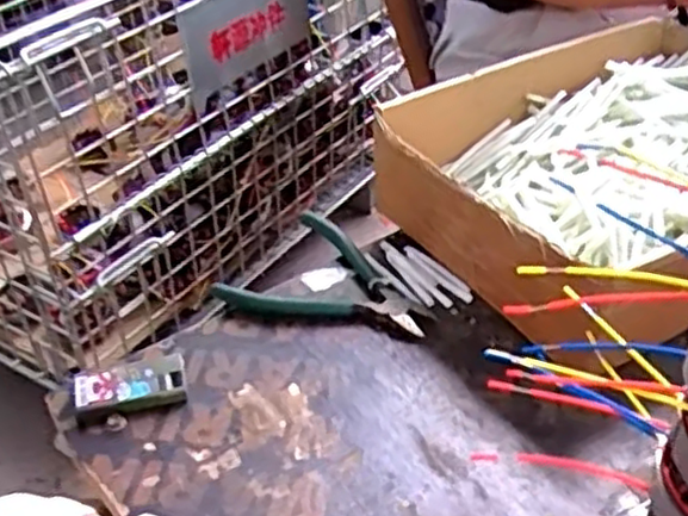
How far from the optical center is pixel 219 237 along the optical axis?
124.0 cm

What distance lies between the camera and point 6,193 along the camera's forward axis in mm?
1418

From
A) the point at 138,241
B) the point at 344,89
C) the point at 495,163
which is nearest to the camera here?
the point at 495,163

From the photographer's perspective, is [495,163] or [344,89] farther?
[344,89]

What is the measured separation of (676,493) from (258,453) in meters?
0.23

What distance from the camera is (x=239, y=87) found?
116.1 cm

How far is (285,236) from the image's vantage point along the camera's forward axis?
4.504 ft

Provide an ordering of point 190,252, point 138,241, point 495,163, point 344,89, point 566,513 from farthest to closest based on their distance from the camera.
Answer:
point 344,89 > point 190,252 > point 138,241 > point 495,163 > point 566,513

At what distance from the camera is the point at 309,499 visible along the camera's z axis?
465 millimetres

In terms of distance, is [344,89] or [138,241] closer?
[138,241]

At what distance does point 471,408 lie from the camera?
0.51m

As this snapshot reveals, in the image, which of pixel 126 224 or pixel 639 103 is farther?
pixel 126 224

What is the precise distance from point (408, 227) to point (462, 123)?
0.367ft

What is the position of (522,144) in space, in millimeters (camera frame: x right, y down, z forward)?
(141, -89, 664)

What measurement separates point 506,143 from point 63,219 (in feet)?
3.17

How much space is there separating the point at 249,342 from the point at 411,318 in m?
0.11

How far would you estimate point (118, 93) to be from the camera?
1.75 m

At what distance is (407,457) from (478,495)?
4.6 centimetres

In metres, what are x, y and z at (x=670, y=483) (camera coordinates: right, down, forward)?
(0.152, 0.105, 0.388)

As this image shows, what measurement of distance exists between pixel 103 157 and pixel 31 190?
177 millimetres

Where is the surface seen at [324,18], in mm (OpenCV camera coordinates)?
(-30, -377, 1340)

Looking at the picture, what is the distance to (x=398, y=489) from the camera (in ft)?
1.53

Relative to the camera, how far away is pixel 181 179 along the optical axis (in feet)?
3.67
